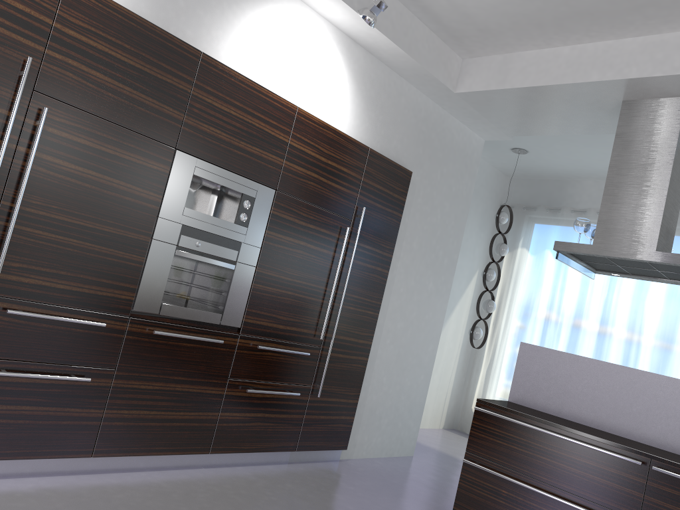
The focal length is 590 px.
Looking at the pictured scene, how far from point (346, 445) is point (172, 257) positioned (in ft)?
7.62

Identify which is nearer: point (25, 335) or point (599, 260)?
point (25, 335)

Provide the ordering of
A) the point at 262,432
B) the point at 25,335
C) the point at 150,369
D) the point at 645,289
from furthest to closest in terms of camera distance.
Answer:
1. the point at 645,289
2. the point at 262,432
3. the point at 150,369
4. the point at 25,335

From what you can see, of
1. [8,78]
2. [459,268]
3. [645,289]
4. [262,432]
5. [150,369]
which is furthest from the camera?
[459,268]

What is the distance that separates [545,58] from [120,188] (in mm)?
3221

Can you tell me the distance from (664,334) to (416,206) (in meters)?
3.33

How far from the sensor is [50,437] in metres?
3.09

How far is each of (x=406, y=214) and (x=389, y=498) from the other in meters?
2.31

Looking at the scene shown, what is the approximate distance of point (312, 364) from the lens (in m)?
4.44

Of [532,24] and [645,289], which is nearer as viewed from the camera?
[532,24]

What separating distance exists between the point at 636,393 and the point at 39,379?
11.6ft

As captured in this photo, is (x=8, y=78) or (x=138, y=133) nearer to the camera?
(x=8, y=78)

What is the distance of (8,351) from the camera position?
2.89 meters

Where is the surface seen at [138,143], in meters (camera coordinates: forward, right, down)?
(3.25, -1.11, -0.61)

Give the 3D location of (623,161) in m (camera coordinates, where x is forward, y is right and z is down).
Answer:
(4.24, 2.04, -0.67)

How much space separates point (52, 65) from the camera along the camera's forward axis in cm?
288

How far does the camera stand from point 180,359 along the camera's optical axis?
3.60m

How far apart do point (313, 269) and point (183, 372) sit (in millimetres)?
1207

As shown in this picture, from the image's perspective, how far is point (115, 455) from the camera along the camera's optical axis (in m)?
3.37

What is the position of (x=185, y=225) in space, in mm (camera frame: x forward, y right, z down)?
(3542, -929, -178)

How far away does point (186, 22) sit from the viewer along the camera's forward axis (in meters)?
3.44

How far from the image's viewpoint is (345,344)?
4.69 metres

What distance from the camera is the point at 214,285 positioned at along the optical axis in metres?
3.72
